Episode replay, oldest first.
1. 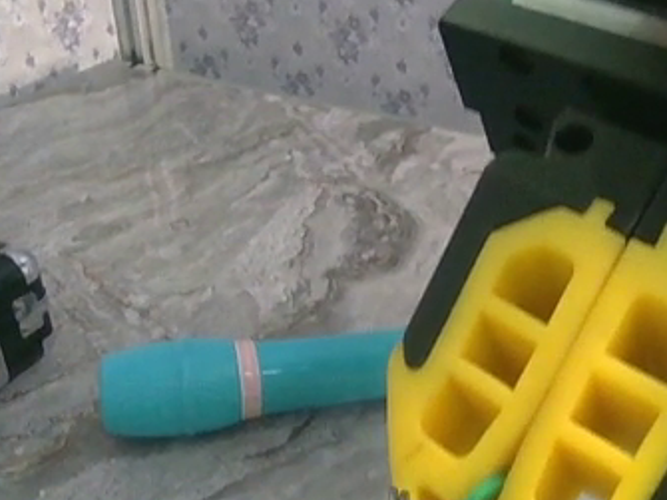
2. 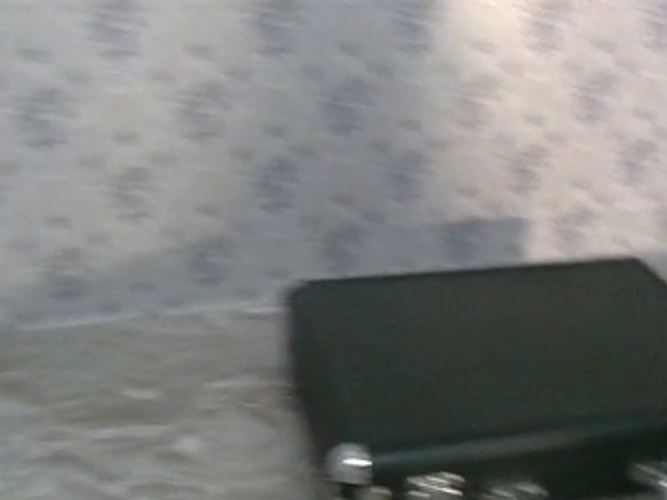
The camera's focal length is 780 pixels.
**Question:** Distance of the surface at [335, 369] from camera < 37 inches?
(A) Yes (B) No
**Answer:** A

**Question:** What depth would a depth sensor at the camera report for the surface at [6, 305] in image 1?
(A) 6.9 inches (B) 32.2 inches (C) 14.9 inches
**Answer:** C

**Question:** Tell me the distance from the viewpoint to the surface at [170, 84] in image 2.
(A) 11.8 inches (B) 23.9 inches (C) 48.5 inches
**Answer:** B

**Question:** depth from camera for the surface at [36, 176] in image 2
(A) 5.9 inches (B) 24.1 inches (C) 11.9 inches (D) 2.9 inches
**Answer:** B

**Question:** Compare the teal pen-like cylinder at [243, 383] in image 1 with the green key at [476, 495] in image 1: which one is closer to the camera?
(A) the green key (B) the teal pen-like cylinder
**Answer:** A

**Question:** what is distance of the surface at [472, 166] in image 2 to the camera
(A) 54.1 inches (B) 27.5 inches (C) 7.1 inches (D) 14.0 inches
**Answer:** B

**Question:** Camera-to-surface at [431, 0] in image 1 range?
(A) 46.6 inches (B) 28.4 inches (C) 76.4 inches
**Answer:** B

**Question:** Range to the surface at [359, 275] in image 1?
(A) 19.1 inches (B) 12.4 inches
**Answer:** A

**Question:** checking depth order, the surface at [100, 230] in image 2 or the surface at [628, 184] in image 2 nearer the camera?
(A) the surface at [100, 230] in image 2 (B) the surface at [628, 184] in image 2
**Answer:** A

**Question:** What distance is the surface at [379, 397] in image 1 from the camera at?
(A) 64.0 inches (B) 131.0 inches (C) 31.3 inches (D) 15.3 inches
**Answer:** D

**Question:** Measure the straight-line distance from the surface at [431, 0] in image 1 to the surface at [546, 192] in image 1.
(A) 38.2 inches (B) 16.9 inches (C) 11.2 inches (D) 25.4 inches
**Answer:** D

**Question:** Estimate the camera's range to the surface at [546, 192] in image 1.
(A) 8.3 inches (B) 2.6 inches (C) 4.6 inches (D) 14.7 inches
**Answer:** C

